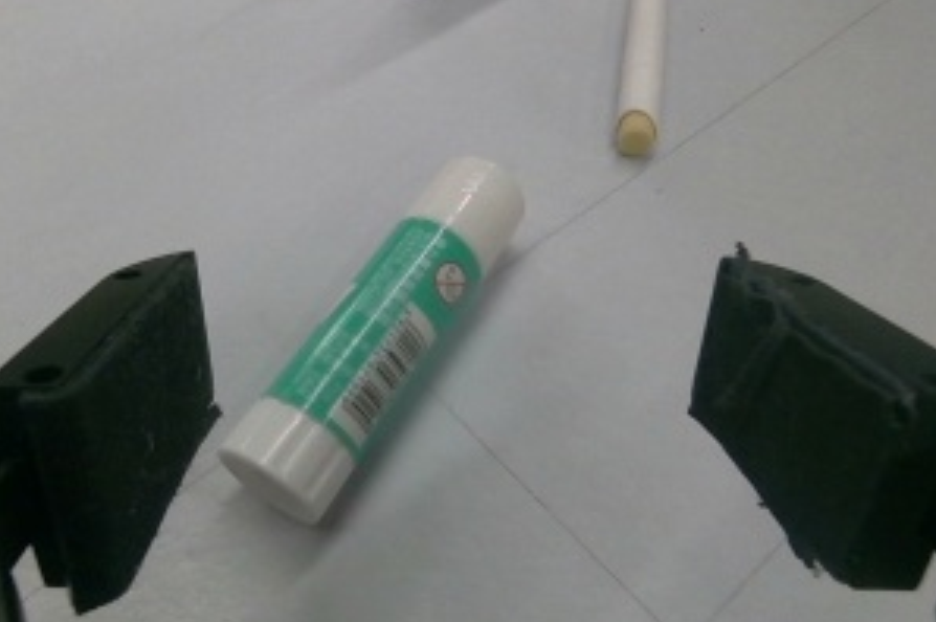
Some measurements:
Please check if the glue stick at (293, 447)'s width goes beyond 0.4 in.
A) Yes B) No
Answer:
A)
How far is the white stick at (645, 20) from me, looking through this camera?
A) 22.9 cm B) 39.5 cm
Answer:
A)
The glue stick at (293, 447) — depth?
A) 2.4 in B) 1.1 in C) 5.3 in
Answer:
C)
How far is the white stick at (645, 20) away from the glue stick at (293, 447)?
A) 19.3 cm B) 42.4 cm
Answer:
A)
